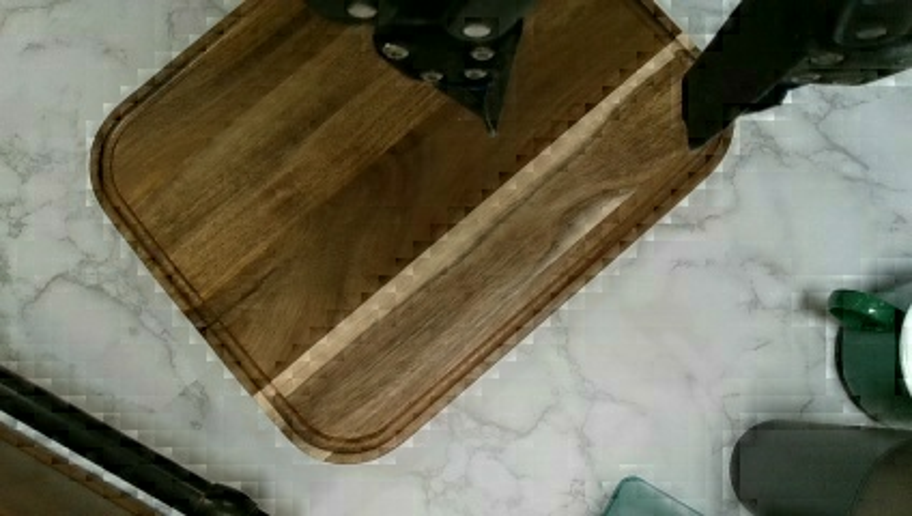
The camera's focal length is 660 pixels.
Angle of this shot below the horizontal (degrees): 83
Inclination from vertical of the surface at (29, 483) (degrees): 0
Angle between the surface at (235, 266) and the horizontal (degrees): 0
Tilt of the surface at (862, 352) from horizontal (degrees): 74
